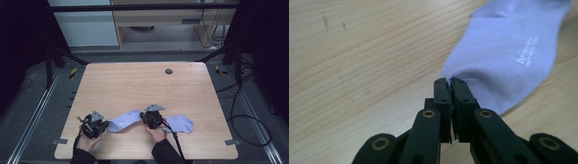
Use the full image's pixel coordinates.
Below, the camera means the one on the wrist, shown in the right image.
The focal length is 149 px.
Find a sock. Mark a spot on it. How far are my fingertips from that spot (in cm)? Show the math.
Where the fingertips would meet: at (446, 91), depth ≈ 11.4 cm
Sock: at (507, 51), depth ≈ 14.1 cm
Ahead = object depth − fingertip depth = 14.1 − 11.4 = 2.7 cm
Right of the fingertips ≈ 6.2 cm
Down from the fingertips ≈ -3.7 cm
Straight-line distance = √(ahead² + right² + down²) = √(2.7² + 6.2² + (-3.7)²) = 7.7 cm
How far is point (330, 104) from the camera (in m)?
0.147
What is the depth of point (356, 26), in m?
0.187
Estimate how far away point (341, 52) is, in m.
0.171
